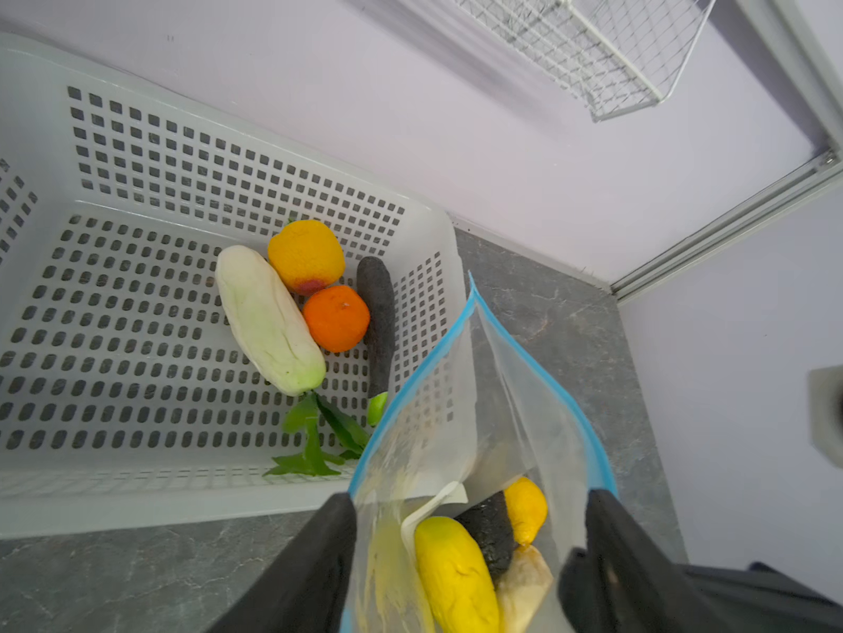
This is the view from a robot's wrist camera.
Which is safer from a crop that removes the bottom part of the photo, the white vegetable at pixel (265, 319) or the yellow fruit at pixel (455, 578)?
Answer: the white vegetable
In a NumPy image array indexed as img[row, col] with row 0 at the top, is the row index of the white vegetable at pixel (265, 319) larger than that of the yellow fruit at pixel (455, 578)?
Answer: no
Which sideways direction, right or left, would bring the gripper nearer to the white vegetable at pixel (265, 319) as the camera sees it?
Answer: left
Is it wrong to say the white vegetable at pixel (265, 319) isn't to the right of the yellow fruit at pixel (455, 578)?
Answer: no
